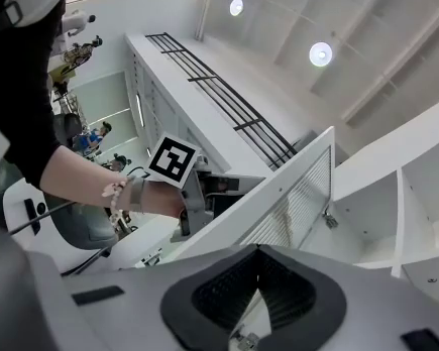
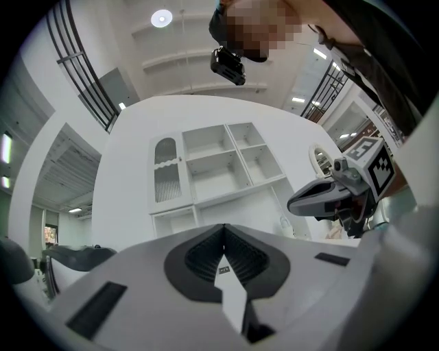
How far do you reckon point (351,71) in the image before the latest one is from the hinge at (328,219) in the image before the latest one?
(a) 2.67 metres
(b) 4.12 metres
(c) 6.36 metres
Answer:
b
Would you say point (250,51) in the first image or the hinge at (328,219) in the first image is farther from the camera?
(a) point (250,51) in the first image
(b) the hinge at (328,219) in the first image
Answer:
a
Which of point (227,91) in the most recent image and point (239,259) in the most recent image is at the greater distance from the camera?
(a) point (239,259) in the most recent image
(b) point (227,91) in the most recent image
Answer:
b
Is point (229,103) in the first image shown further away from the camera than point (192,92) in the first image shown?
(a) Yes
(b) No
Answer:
a
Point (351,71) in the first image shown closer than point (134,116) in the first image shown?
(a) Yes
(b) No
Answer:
a
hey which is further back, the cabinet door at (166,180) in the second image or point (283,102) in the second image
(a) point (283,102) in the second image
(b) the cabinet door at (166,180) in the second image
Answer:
a
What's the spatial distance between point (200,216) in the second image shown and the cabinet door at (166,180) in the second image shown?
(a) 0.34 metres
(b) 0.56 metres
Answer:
a
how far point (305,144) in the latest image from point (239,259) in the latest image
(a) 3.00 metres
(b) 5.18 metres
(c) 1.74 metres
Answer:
c
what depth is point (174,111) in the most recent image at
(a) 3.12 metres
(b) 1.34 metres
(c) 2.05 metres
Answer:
b
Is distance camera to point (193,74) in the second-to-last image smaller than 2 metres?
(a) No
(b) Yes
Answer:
a
